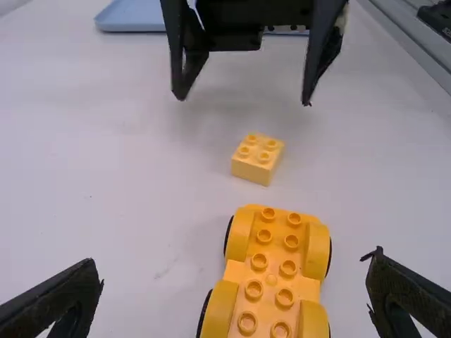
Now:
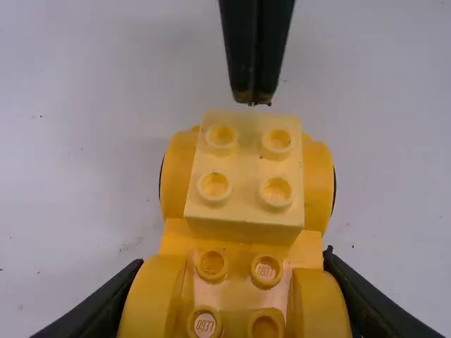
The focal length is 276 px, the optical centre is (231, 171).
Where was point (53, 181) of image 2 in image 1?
[106, 243]
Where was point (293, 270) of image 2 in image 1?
moved
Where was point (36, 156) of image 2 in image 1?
[91, 228]
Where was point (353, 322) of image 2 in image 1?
on the gripper
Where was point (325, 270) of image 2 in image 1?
on the gripper
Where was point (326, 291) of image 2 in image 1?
on the gripper
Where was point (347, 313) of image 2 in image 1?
on the gripper
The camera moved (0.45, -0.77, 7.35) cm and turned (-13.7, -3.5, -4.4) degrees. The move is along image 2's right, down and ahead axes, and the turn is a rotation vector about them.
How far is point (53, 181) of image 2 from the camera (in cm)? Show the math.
In image 1: (106, 243)
Lens distortion: small
Corrected for the turn = (106, 243) rotated by (13.7, 3.5, 4.4) degrees = (127, 166)
Parallax in x = 127 − 53 = 74 px
Pixels from centre = 127 − 231 = -104 px
Depth = (focal length × move right − pixels from centre × move ahead) ÷ parallax = (276 × 0.45 − (-104) × 7.35) ÷ 74 = (124.2 − (-764.4)) ÷ 74 = 888.6 ÷ 74 = 12.0 cm
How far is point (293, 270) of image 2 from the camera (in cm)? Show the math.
In image 1: it moved, so can't triangulate
Depth ≈ 8.2 cm
